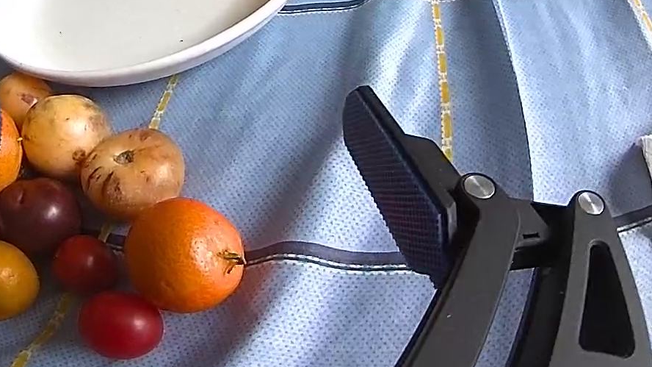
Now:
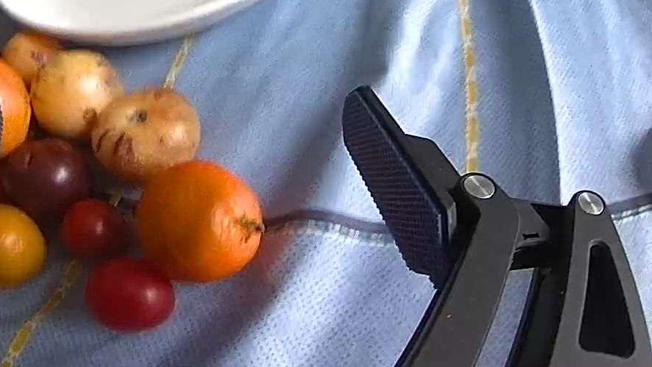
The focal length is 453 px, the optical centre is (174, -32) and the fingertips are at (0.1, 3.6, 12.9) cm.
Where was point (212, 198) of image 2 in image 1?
[197, 233]
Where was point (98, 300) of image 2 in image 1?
[89, 330]
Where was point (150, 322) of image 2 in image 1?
[140, 350]
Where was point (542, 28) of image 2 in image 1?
[518, 61]
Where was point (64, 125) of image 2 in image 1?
[55, 165]
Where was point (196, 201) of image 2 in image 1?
[181, 236]
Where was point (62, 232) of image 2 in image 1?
[54, 267]
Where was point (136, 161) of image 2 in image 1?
[123, 199]
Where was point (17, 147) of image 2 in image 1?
[9, 185]
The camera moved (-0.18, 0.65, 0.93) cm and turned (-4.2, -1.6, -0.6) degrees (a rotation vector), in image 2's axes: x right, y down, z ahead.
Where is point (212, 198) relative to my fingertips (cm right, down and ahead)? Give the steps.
Same point in image 1: (197, 233)
Lens distortion: too large to triangulate
Estimated depth ≈ 13.3 cm
Right of the camera ≈ 1.2 cm
Down from the camera ≈ 7.5 cm
From the fingertips = (right, down, depth) − fingertips = (1.2, 7.5, 13.3) − (0.1, 3.6, 12.9) = (1.1, 3.9, 0.4) cm
Would closing now pinch that exact spot? no
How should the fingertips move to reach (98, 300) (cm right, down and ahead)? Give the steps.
Same point in image 1: (89, 330)
Lens distortion: too large to triangulate
Estimated depth ≈ 12.4 cm
Right of the camera ≈ -2.6 cm
Down from the camera ≈ 11.4 cm
From the fingertips = (right, down, depth) − fingertips = (-2.6, 11.4, 12.4) − (0.1, 3.6, 12.9) = (-2.7, 7.8, -0.5) cm
Would closing now pinch that exact spot? no
